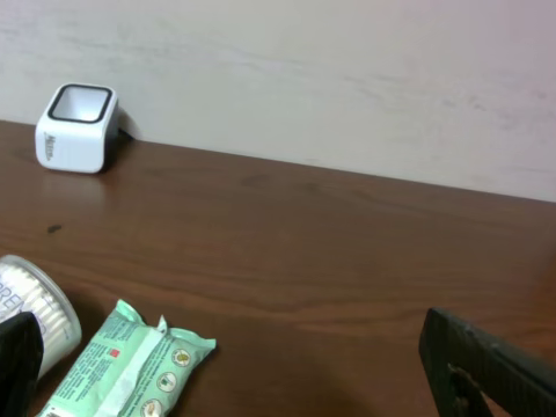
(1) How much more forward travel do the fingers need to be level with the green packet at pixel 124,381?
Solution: The forward offset of the green packet at pixel 124,381 from the gripper's fingertips along the tool axis is 3.6 in.
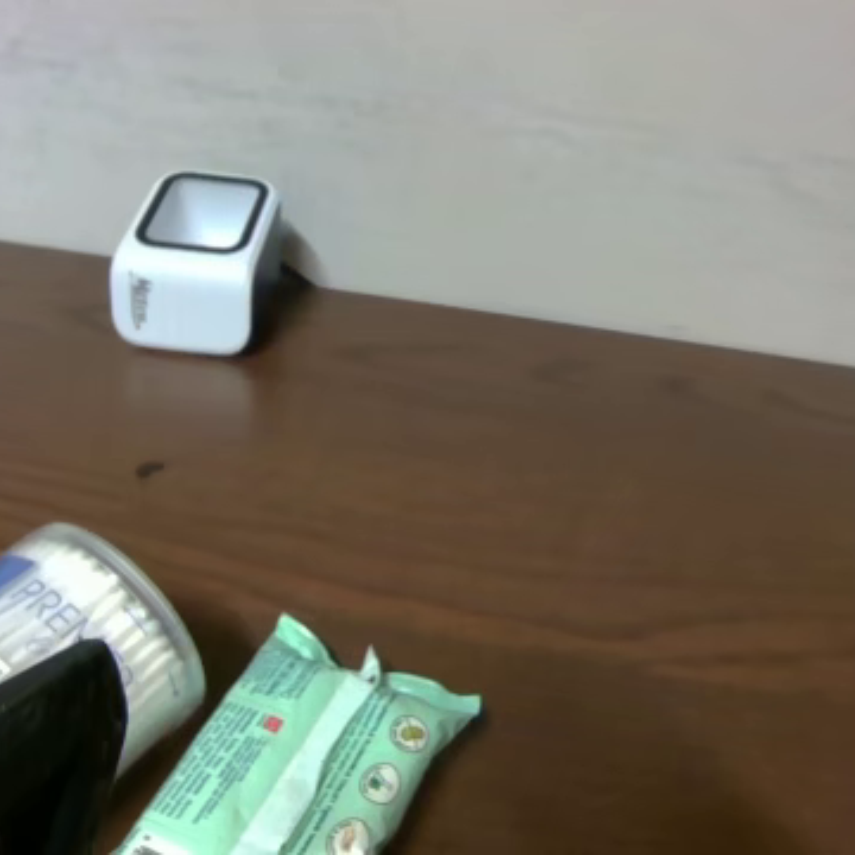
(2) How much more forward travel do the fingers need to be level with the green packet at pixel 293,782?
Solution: The forward offset of the green packet at pixel 293,782 from the gripper's fingertips along the tool axis is 3.6 in.
